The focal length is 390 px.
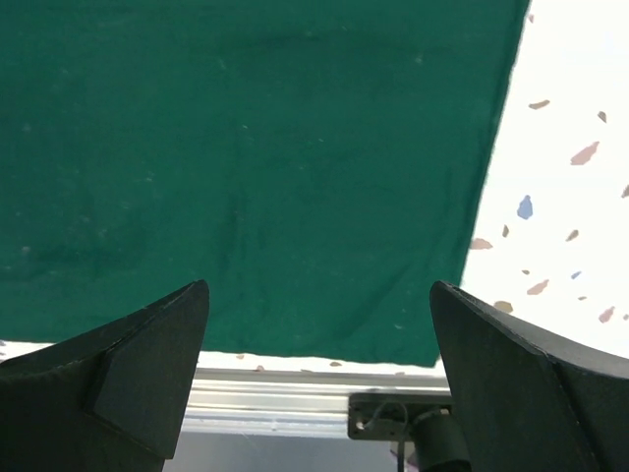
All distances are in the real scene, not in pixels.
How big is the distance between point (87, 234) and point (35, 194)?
0.049 m

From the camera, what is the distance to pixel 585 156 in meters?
0.276

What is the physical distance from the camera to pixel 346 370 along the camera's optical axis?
1.310 ft

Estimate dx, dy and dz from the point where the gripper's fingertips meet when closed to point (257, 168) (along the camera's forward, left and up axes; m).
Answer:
(0.139, 0.047, 0.073)

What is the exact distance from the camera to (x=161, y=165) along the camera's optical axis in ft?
0.955

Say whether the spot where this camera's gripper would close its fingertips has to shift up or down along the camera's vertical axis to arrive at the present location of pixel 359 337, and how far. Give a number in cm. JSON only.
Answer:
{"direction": "down", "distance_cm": 7.3}

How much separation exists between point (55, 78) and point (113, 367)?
26.8 cm

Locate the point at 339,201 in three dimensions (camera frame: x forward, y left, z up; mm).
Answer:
(298, -13, 32)

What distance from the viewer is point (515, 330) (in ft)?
0.303

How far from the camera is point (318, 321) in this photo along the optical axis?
360 millimetres

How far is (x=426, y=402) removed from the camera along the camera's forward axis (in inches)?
16.02

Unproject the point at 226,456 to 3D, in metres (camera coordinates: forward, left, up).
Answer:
(0.483, 0.121, -0.270)

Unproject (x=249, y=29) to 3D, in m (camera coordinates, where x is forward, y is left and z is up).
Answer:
(0.243, 0.046, 0.135)

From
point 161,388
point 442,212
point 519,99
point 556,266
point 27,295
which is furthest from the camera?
point 27,295

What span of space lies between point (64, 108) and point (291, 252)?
0.196 meters

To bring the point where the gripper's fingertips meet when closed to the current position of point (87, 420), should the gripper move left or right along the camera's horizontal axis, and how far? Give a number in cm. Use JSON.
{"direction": "left", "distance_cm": 4.3}

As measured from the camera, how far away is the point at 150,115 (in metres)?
0.273

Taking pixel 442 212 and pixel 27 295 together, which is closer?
pixel 442 212

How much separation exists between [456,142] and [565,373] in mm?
232

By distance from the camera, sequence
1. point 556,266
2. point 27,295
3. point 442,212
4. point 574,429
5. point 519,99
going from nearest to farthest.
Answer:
point 574,429
point 519,99
point 442,212
point 556,266
point 27,295

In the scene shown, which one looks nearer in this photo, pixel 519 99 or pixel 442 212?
pixel 519 99

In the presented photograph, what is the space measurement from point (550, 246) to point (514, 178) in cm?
7.3

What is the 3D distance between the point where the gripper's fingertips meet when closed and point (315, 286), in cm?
19.2

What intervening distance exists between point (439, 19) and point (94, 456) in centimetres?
26.7

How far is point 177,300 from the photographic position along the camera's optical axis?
0.387ft

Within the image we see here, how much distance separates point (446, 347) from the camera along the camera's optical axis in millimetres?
129

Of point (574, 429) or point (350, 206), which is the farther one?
point (350, 206)
